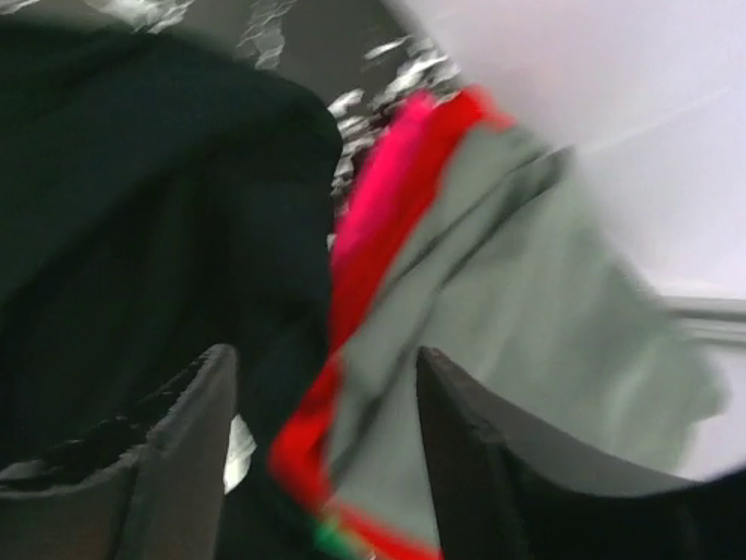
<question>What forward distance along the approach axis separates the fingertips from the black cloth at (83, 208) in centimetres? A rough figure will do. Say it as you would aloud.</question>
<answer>eight centimetres</answer>
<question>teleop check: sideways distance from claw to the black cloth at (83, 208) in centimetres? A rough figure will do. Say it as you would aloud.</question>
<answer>left nine centimetres</answer>
